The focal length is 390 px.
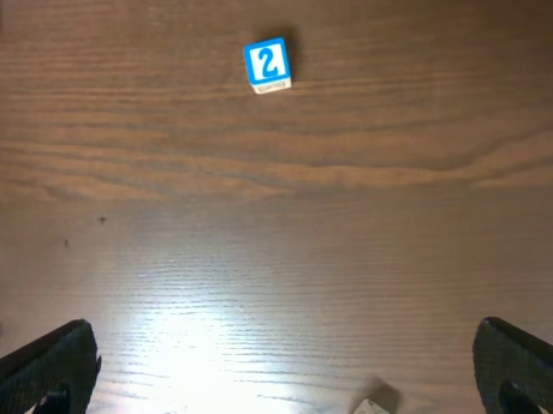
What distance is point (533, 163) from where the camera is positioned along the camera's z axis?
300 millimetres

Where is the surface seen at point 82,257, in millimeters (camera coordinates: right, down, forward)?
(-165, 43, 332)

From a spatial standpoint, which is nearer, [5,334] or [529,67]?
[529,67]

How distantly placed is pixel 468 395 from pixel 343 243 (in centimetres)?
16.3

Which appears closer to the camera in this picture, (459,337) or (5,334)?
(459,337)

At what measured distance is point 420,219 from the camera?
309 millimetres

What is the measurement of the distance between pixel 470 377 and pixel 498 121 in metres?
0.207

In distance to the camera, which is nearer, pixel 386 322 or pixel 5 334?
pixel 386 322

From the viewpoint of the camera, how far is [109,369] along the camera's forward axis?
1.107 ft

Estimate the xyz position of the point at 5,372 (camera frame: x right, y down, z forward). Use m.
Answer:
(-0.047, 0.029, 0.068)

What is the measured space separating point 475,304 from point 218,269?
0.210 meters

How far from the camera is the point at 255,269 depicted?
322 mm

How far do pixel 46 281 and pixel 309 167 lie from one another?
24.5 cm

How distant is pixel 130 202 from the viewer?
1.066 feet

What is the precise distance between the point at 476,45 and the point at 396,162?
108mm

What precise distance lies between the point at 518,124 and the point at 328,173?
15.1 cm

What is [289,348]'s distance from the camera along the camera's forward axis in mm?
325

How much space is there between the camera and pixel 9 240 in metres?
0.335

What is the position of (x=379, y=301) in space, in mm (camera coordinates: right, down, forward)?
(84, 77, 316)

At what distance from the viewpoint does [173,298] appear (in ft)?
1.078

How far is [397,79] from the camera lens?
11.90 inches
